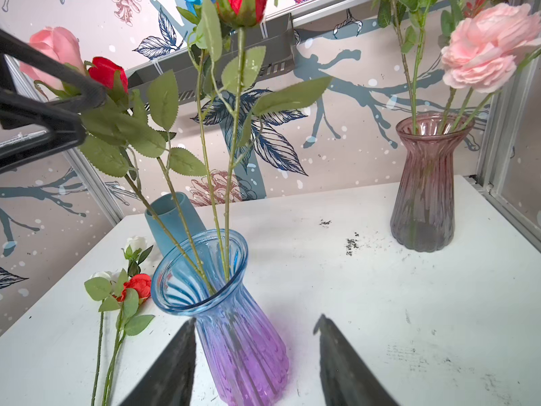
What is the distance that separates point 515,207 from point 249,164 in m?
0.644

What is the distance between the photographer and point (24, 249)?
63.0 cm

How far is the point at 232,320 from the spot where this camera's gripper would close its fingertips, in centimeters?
15.2

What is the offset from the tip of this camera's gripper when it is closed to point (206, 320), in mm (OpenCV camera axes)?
(-56, 57, 123)

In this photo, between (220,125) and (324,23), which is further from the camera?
(220,125)

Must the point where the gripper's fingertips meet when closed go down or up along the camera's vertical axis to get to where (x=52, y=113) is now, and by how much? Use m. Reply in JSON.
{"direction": "up", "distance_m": 0.093}

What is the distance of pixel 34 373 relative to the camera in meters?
0.421

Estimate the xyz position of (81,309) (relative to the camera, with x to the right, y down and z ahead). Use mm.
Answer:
(-460, 242, 531)

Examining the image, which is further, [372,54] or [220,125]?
[220,125]

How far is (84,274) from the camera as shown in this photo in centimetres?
64.1

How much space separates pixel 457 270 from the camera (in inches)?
15.73

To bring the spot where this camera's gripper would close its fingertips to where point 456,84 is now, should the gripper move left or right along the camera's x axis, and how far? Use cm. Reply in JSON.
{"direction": "right", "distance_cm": 20.9}

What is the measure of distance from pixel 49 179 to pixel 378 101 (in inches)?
39.69

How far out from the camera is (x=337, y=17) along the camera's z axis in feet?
1.606

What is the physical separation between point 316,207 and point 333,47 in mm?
362

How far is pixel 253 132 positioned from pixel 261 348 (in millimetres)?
525

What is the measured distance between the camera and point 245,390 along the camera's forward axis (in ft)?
0.885

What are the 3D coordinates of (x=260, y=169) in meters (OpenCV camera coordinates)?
(-0.033, -0.098, 0.712)

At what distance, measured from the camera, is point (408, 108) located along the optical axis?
0.559 metres

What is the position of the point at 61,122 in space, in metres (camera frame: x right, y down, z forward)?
(-0.113, -0.040, 0.116)

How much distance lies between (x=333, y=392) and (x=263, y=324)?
0.705 ft

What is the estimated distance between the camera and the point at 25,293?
0.623 m

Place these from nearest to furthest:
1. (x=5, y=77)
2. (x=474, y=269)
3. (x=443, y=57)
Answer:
(x=5, y=77)
(x=443, y=57)
(x=474, y=269)

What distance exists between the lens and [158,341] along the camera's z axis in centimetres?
41.9

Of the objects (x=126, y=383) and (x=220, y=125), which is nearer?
(x=126, y=383)

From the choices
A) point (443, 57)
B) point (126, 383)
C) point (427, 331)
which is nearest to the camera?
point (443, 57)

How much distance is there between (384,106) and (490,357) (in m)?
0.481
